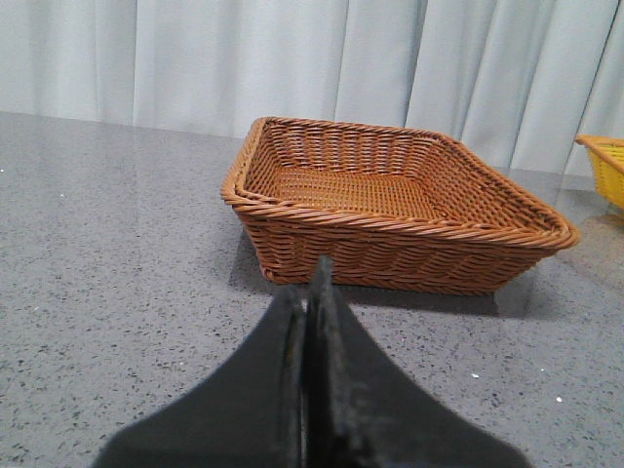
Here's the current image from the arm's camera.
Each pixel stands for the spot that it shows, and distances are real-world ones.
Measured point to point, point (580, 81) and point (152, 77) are 66.6 centimeters apart.
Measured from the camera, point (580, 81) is 75.6 centimeters away.
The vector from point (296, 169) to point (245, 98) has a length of 22.6 centimeters.
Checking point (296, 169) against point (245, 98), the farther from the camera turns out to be point (245, 98).
